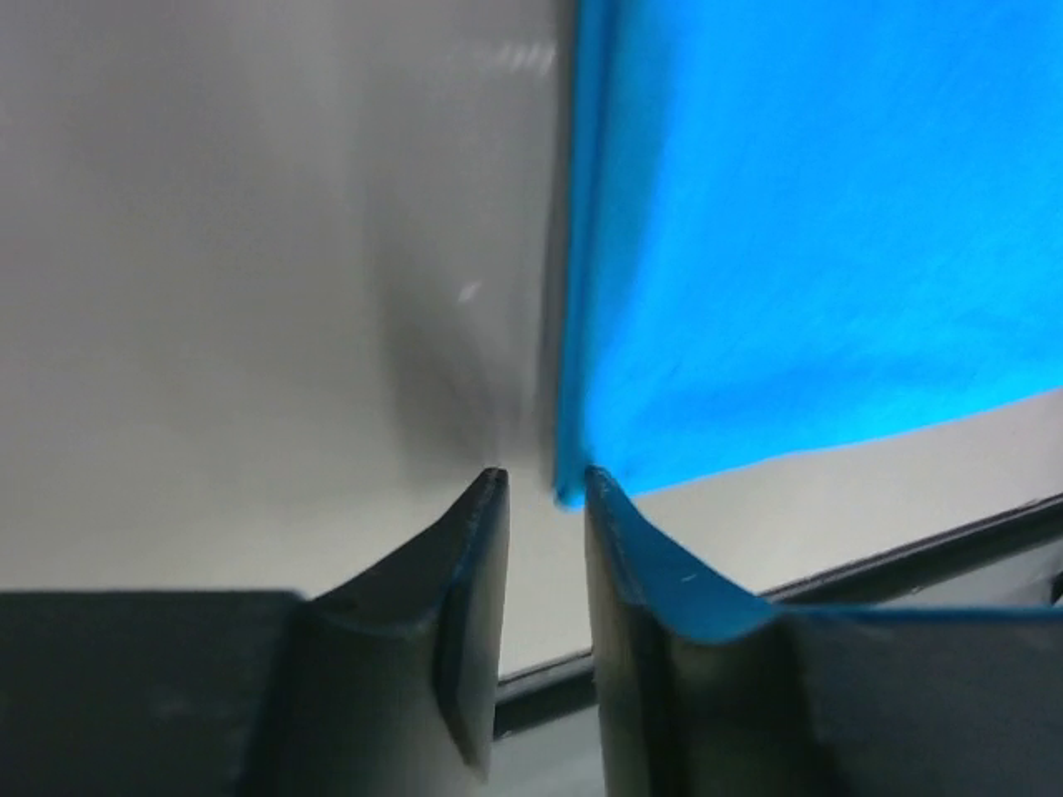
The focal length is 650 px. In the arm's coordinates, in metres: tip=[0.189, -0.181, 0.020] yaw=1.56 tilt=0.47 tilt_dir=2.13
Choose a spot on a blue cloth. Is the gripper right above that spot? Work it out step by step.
Blue cloth: pixel (818, 190)
Where the gripper would land: (524, 450)
Gap right in the image ≈ 0.062 m
Gap up in the image ≈ 0.059 m
Image right, in the arm's axes = (cos(yaw), sin(yaw)) = (cos(1.56), sin(1.56)) = (0.011, 1.000)
Image up, in the arm's axes = (-sin(yaw), cos(yaw)) = (-1.000, 0.011)
Move = gap right × image right + gap up × image up = 0.062 × (0.011, 1.000) + 0.059 × (-1.000, 0.011) = (-0.058, 0.063) m
Target = tip + move = (0.189, -0.181) + (-0.058, 0.063) = (0.131, -0.118) m
Length of the move = √((-0.058)² + 0.063²) = 0.086 m
Lined up (within 0.02 m)? 0.086 ≥ 0.02, so no
